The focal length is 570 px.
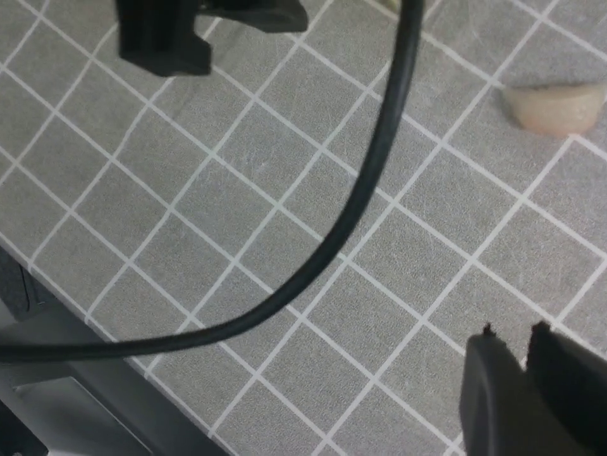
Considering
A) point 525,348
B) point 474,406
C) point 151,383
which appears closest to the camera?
point 474,406

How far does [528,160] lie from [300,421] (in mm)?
176

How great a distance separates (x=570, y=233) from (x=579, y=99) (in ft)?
0.207

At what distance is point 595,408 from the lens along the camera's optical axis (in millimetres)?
86

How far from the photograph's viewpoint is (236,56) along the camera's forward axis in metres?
0.324

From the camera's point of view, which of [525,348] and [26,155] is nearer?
[525,348]

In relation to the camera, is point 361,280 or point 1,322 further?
point 1,322

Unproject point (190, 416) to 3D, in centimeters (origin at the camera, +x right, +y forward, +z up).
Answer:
(-6.1, 30.9, -10.2)

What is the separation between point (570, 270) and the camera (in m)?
0.281

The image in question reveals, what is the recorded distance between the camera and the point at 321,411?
0.296m

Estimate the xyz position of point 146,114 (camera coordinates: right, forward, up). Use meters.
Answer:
(-0.091, 0.331, 0.066)

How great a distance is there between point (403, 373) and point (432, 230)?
7.4 cm

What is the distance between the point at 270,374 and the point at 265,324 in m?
0.026

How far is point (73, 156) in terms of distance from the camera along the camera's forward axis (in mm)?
338

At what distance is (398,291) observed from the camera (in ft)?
0.969

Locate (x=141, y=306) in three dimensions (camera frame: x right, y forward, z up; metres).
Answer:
(-0.091, 0.320, -0.044)

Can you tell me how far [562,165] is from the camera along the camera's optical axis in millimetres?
287

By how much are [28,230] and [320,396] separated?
0.648ft

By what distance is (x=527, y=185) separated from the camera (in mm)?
289

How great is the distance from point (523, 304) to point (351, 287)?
0.084 meters

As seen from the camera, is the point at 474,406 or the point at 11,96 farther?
the point at 11,96

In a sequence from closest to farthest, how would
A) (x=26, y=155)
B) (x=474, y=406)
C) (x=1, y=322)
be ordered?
(x=474, y=406), (x=26, y=155), (x=1, y=322)

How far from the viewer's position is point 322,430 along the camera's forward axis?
0.969ft
